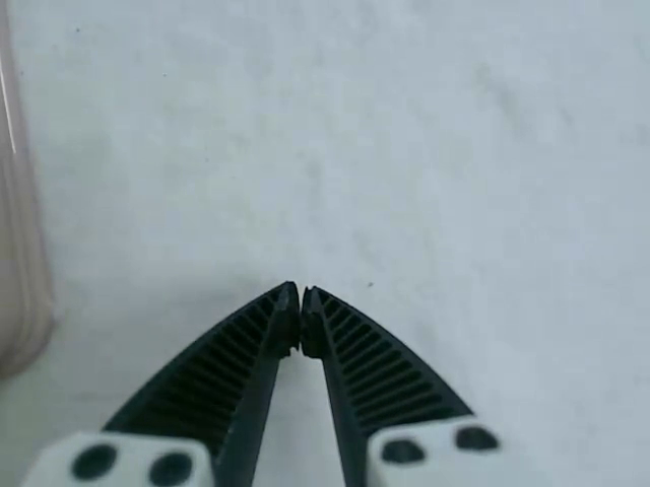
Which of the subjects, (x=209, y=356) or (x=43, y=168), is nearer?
(x=209, y=356)

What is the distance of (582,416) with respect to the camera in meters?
0.154

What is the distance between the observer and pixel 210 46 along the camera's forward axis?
6.48 inches

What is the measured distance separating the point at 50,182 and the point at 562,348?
184 mm

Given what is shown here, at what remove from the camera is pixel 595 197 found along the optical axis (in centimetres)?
16.5

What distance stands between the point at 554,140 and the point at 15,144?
18.9cm

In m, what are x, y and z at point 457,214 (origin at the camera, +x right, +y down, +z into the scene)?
(0.045, -0.010, 0.163)

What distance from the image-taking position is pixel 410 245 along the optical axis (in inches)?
6.33

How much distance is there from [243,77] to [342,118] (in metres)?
0.038

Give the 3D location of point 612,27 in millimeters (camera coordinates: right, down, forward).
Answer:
(106, -81, 172)

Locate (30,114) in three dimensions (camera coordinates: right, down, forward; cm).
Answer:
(-10.4, -4.5, 15.9)

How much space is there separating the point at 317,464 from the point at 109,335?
3.14 inches

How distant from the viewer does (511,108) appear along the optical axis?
16.9 cm

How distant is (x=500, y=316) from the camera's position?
15.9 cm

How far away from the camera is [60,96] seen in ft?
0.526

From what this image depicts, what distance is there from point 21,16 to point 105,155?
0.060m

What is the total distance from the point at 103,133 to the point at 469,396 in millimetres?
154

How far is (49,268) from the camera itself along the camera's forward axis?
15.3cm

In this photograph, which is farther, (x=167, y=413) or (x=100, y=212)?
(x=100, y=212)

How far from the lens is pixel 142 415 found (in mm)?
85

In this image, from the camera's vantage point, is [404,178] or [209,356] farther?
[404,178]
